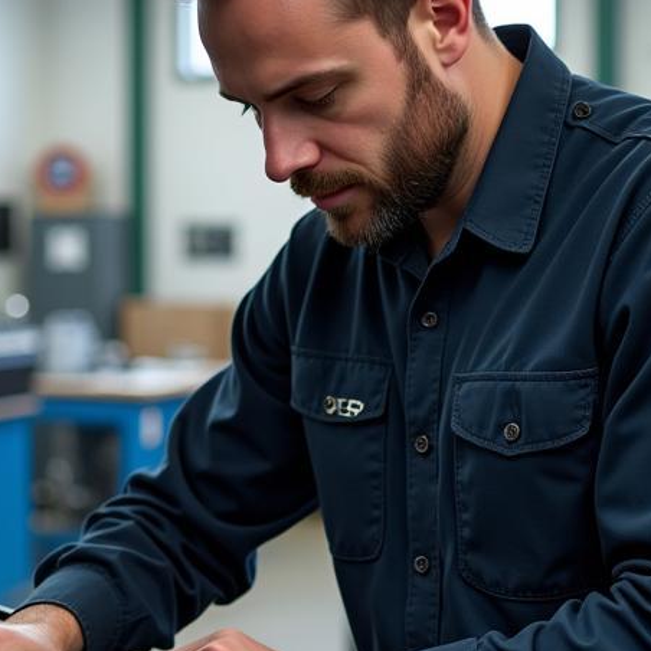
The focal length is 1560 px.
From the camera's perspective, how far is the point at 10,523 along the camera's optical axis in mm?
5100

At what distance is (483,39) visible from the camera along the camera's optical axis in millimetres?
1399

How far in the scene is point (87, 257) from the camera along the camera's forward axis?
25.5 ft

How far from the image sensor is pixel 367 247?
1427 millimetres

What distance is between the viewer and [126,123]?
813 centimetres

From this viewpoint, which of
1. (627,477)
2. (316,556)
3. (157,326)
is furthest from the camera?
(157,326)

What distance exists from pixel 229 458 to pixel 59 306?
6322mm

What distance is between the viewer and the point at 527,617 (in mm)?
1284

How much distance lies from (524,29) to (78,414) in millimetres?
4367

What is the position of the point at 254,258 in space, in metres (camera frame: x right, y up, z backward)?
(-0.36, 0.34, -7.93)

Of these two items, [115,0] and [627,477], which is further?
[115,0]

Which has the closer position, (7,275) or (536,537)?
(536,537)

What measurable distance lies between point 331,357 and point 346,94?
305 millimetres

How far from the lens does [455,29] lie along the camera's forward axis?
135cm

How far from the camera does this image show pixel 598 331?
1.25 m

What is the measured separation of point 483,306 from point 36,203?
7.02 meters

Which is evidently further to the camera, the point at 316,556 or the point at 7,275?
the point at 7,275

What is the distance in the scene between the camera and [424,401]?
1.38 metres

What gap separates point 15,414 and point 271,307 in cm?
356

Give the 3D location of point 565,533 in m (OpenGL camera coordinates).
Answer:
(0.19, -0.17, -1.27)

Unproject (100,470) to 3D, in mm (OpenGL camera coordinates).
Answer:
(-997, -640, -6870)

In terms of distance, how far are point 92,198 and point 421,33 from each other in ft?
23.0

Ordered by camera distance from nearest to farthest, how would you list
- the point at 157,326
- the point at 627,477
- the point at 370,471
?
the point at 627,477 → the point at 370,471 → the point at 157,326
